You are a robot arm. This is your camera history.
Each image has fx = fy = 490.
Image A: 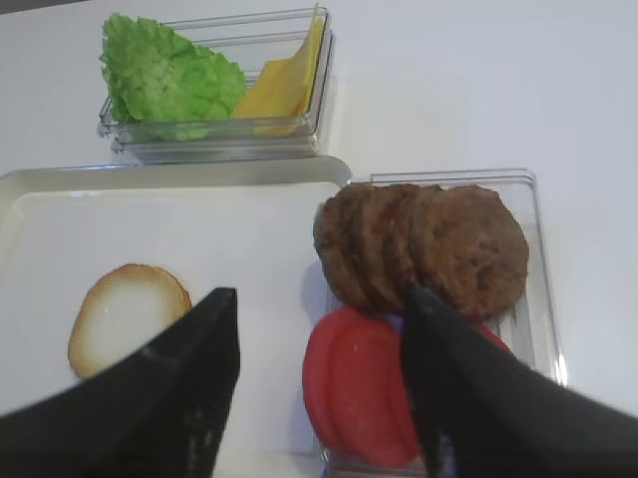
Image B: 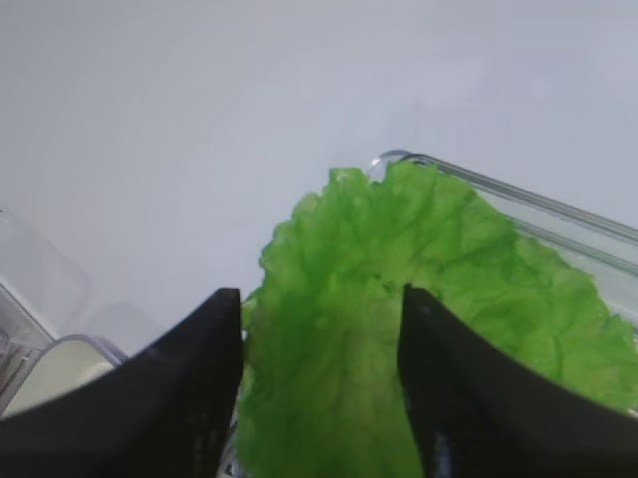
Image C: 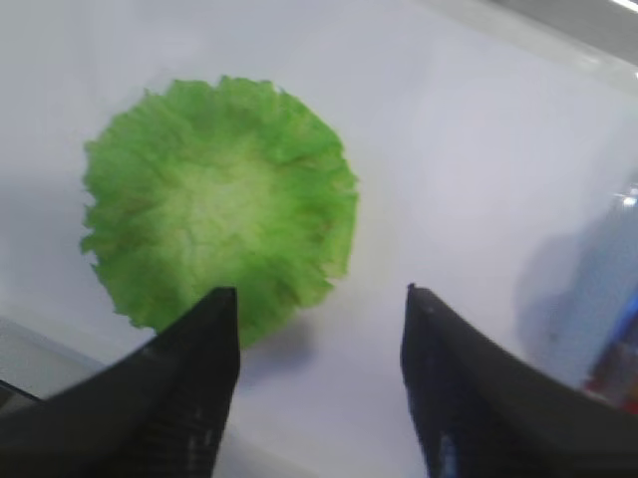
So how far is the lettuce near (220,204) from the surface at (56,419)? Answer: 15.0 centimetres
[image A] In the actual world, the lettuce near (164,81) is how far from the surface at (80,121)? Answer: 14.5 centimetres
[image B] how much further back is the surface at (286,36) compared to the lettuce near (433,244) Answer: 16.2 centimetres
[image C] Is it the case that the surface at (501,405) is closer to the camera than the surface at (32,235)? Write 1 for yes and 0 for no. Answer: 1
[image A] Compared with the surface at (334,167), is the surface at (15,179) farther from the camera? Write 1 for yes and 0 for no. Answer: 1
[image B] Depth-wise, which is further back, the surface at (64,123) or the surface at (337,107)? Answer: the surface at (64,123)
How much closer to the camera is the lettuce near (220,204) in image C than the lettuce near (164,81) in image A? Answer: 25.3 centimetres
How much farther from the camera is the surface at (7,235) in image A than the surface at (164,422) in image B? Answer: 41.0 centimetres
